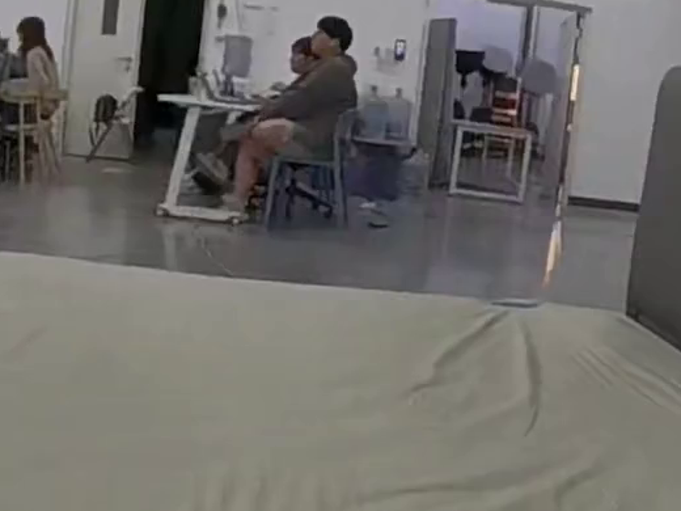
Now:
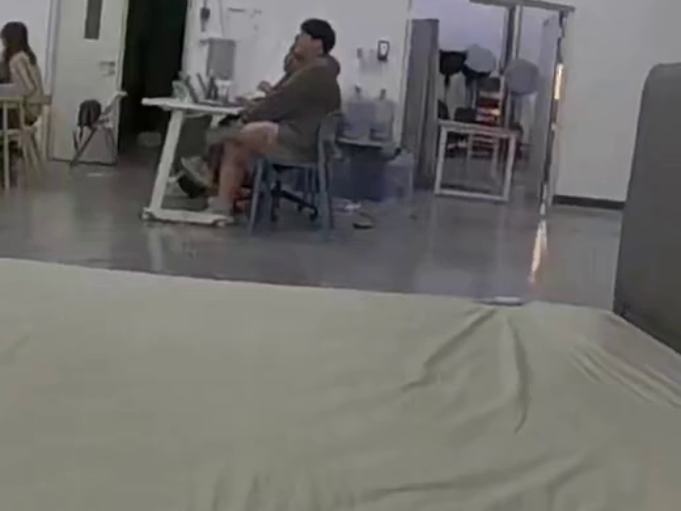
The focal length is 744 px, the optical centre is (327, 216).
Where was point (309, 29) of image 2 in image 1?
[326, 27]
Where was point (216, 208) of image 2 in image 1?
[231, 206]
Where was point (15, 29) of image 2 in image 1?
[31, 24]
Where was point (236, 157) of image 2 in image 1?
[251, 155]
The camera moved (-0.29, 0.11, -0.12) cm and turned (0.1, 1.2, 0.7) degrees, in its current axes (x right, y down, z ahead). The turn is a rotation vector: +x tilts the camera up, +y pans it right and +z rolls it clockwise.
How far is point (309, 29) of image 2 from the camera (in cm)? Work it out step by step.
Match in image 1: (326, 27)
Lens distortion: small
With the camera's turn undone = (326, 27) rotated by (-0.1, -1.2, -0.7) degrees = (308, 28)
Parallax in x = 308 - 309 = -1 px, too small to triangulate
Depth by eye: about 454.9 cm
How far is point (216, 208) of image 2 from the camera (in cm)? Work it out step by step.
Match in image 1: (231, 206)
Lens distortion: small
With the camera's turn undone = (231, 206) rotated by (-0.1, -1.2, -0.7) degrees = (215, 209)
Parallax in x = 215 - 216 = -1 px, too small to triangulate
Depth by eye: about 462.8 cm
